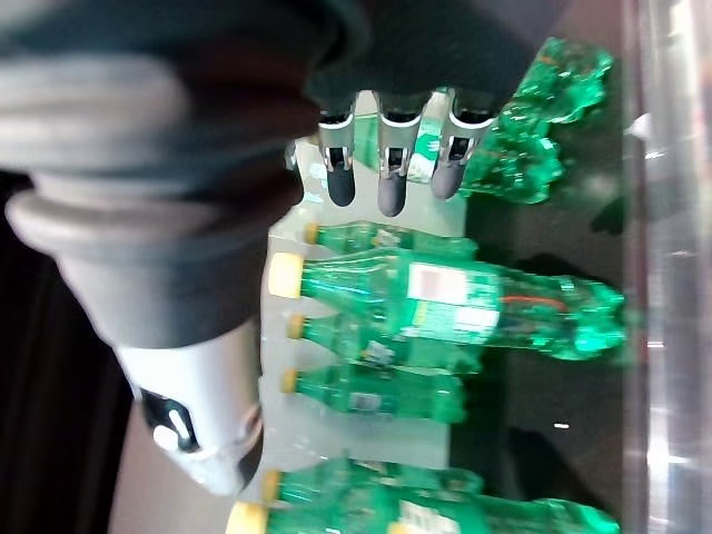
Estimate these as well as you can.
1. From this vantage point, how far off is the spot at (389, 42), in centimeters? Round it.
6 cm
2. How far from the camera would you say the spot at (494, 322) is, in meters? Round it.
0.22 m
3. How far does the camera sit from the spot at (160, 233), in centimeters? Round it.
5 cm
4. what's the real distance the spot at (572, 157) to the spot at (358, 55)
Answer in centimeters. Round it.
30 cm
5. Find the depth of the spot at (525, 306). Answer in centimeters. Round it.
22 cm
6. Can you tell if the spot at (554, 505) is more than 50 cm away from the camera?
no
